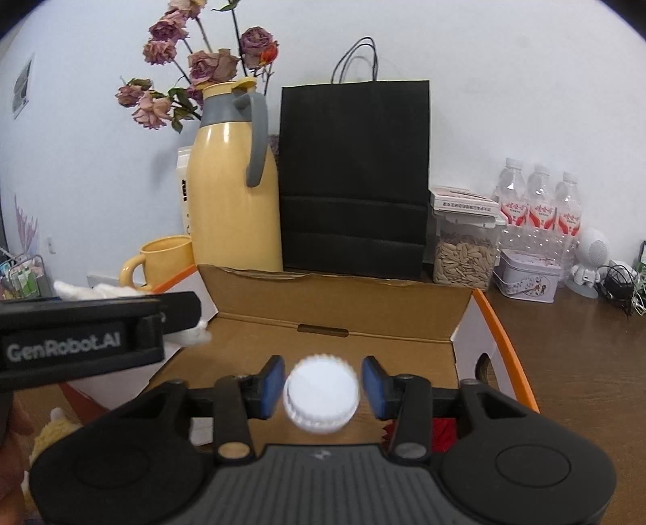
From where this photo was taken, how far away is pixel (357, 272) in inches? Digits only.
19.8
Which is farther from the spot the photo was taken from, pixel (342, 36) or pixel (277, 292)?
pixel (342, 36)
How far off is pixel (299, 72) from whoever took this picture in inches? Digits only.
19.1
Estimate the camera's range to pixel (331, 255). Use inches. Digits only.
19.9
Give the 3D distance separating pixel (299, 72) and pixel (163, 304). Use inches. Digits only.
23.0
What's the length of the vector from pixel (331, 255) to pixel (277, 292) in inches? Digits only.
7.6
